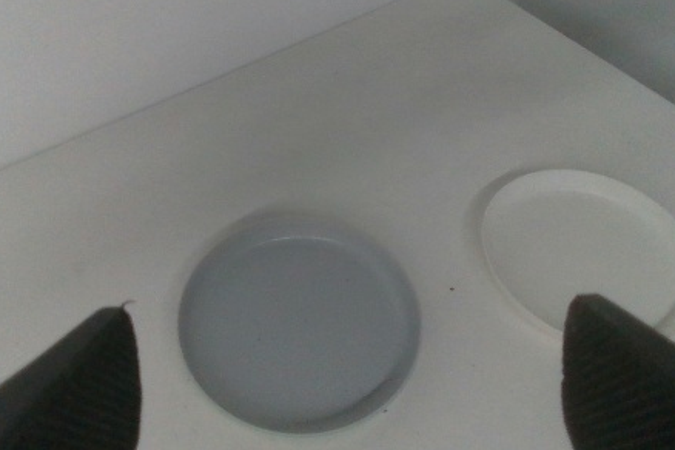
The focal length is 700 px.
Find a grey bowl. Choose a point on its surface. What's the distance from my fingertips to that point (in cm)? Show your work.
Where the fingertips would meet: pixel (356, 345), depth ≈ 11.9 cm
Grey bowl: pixel (295, 329), depth ≈ 55.0 cm
Forward = object depth − fingertip depth = 55.0 − 11.9 = 43.1 cm
Right of the fingertips ≈ -3.5 cm
Down from the fingertips ≈ 9.1 cm
Straight-line distance = √(forward² + right² + down²) = √(43.1² + (-3.5)² + 9.1²) = 44.2 cm
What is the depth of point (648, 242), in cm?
62.1
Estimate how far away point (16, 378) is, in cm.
9.2
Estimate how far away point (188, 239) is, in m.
0.608
